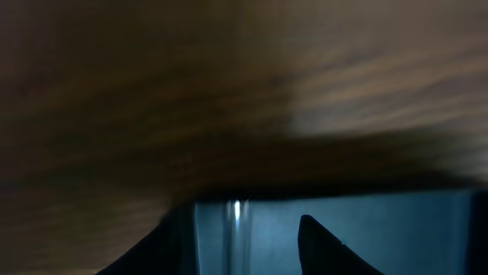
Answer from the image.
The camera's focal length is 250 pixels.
[request] In your own frame, how far and which ways do you need to move to touch the single test tube at 237,236? Roughly is fine. Reply in plain English.
[reply] To touch the single test tube at 237,236, the robot must shift its gripper 0.00m left, 0.05m down and 0.04m forward.
